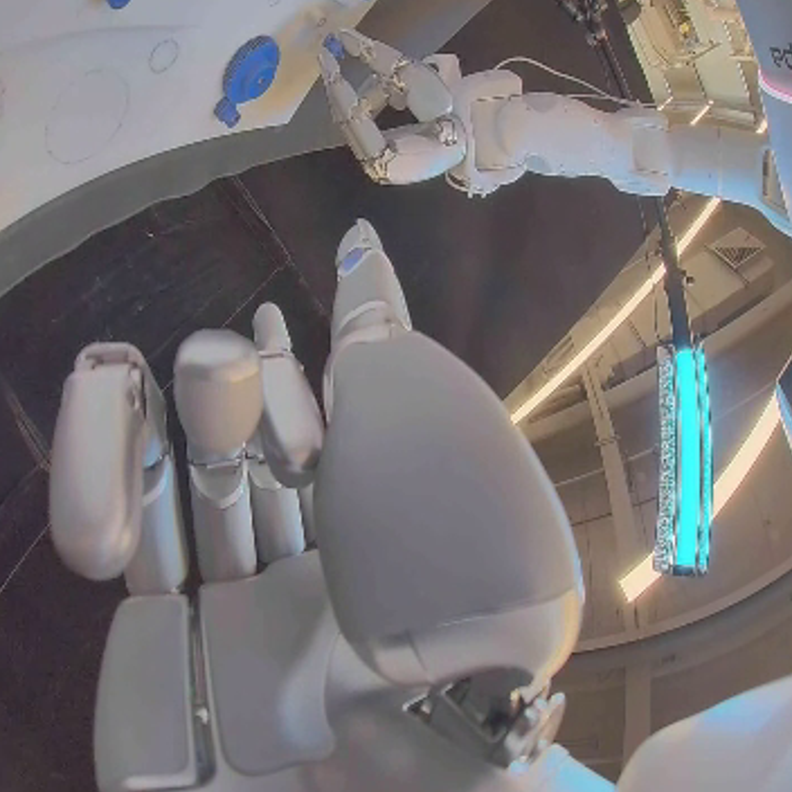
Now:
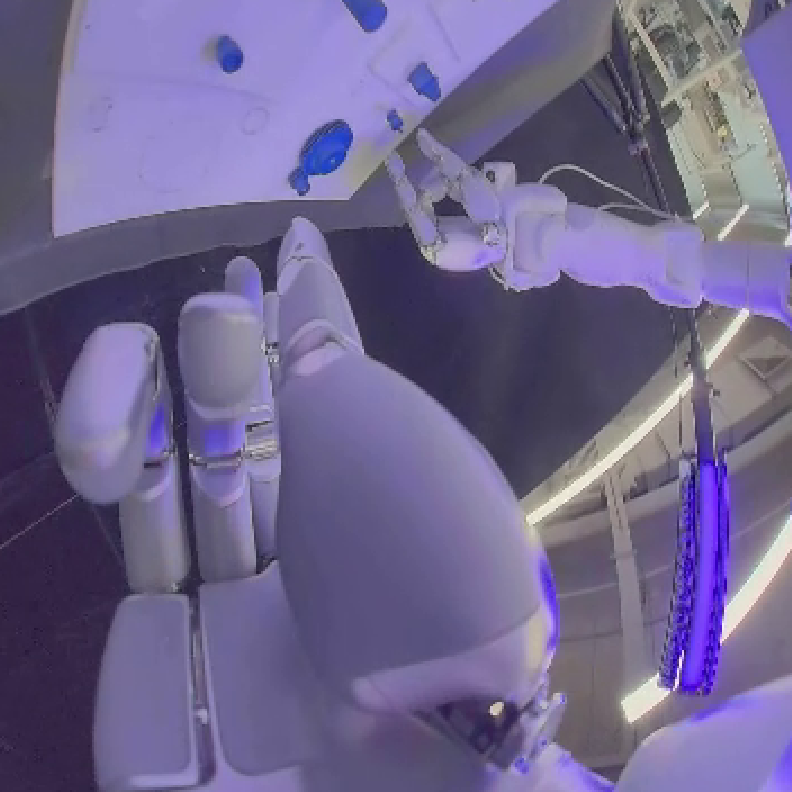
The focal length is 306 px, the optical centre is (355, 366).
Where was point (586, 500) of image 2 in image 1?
[565, 393]
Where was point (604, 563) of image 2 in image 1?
[588, 451]
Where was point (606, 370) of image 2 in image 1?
[576, 263]
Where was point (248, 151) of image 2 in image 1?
[164, 92]
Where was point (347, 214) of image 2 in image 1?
[290, 139]
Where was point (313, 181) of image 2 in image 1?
[243, 108]
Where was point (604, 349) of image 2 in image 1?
[572, 243]
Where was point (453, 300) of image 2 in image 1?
[413, 211]
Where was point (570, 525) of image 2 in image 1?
[552, 418]
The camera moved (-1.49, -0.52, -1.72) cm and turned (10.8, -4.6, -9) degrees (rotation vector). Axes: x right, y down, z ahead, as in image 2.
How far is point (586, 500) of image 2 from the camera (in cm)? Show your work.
Same point in image 1: (565, 393)
Lens distortion: too large to triangulate
Depth ≈ 235.2 cm
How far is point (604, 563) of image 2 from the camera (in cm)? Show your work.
Same point in image 1: (588, 451)
Lens distortion: too large to triangulate
Depth ≈ 189.6 cm
